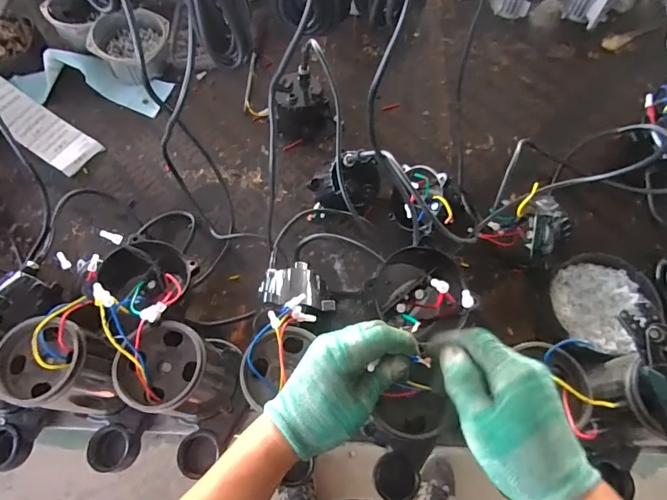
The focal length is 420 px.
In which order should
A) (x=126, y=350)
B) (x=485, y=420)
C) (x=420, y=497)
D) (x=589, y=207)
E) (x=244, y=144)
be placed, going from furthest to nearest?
(x=420, y=497), (x=244, y=144), (x=589, y=207), (x=126, y=350), (x=485, y=420)

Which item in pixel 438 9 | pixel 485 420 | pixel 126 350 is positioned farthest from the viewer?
pixel 438 9

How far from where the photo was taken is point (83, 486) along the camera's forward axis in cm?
126.9

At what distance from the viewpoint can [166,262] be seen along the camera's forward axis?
508 mm

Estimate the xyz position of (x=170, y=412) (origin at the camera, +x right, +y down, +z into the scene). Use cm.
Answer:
(-20.6, 20.6, 53.6)

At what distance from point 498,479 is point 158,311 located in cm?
33.2

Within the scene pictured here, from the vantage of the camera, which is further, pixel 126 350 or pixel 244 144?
pixel 244 144

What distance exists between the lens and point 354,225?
0.658 m

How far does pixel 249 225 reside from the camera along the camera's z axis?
0.707 m

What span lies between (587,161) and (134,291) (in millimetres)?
687

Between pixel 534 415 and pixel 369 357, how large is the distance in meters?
0.126

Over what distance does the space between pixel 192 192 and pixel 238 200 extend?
0.252ft

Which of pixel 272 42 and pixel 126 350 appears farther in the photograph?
pixel 272 42

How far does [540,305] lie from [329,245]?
0.319 m

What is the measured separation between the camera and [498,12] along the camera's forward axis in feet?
2.749

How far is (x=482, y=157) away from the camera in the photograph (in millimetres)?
713

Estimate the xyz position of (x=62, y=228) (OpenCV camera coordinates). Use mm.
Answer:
(-446, -35, 697)

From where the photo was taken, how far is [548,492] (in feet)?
0.921

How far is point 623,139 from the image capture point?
68.0 cm

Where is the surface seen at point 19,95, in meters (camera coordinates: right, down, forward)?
(-0.572, -0.282, 0.774)

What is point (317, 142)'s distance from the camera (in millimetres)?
743

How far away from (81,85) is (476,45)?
0.745 m
